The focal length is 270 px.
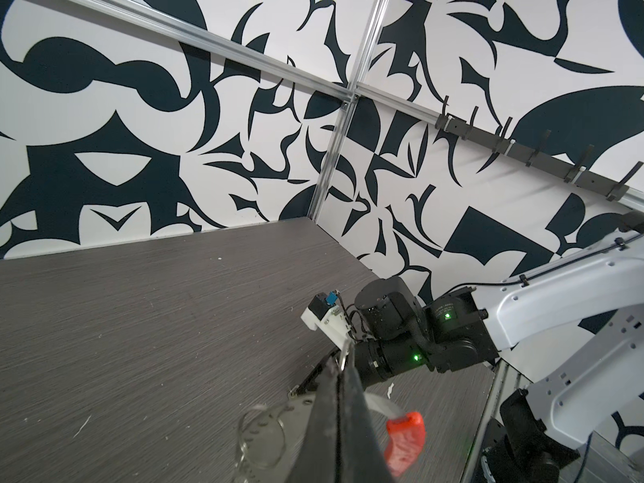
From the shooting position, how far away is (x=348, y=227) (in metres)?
0.96

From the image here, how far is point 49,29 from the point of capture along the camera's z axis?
410mm

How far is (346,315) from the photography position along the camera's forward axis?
41.8 cm

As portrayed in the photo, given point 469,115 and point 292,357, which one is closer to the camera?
point 292,357

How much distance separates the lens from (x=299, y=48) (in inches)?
26.37

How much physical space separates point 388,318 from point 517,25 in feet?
2.26

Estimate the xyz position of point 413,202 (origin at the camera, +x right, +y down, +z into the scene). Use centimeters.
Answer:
(27.7, -11.0, 79.1)

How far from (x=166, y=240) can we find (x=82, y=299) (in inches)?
8.21

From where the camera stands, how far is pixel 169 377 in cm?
41.6

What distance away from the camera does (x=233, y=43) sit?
1.790 feet

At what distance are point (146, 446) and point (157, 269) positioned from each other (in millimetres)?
316

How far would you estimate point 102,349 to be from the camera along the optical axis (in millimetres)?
420

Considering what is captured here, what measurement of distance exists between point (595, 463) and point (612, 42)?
0.77 metres

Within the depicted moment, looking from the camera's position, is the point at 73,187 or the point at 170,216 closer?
the point at 73,187

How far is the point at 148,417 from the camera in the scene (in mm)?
371

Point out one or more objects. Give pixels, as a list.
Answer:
- wire [343, 358]
- red sleeve [405, 434]

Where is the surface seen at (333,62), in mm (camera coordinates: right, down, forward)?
(35, -484, 763)
